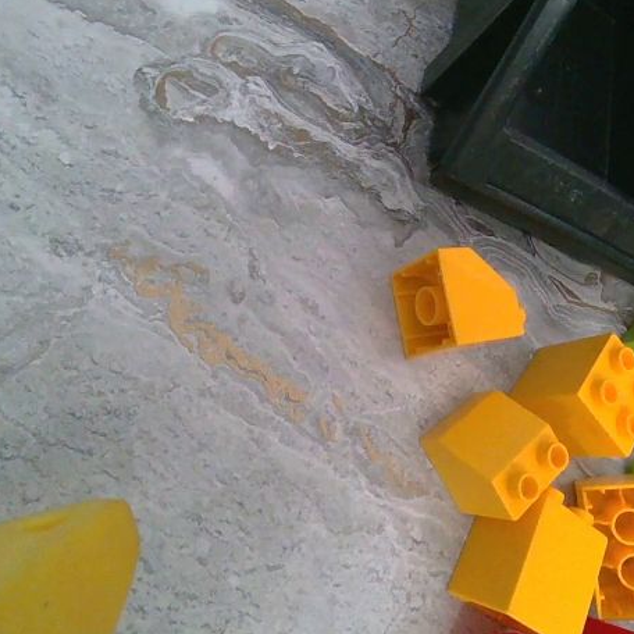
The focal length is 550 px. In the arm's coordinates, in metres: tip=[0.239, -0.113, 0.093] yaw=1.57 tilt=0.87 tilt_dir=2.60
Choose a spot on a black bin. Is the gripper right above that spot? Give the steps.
Black bin: at (611, 120)
Going straight down, the gripper lands at: (265, 507)
Offset right in the image ≈ 0.165 m
Offset up in the image ≈ 0.184 m
Image right, in the arm's axes = (cos(yaw), sin(yaw)) = (cos(1.57), sin(1.57)) = (0.001, 1.000)
Image up, in the arm's axes = (-sin(yaw), cos(yaw)) = (-1.000, 0.001)
Move = offset right × image right + offset up × image up = 0.165 × (0.001, 1.000) + 0.184 × (-1.000, 0.001) = (-0.184, 0.165) m
Goal = tip + move = (0.239, -0.113) + (-0.184, 0.165) = (0.055, 0.052) m
Distance to move = √((-0.184)² + 0.165²) = 0.247 m
Lined up (within 0.02 m)? 0.247 ≥ 0.02, so no
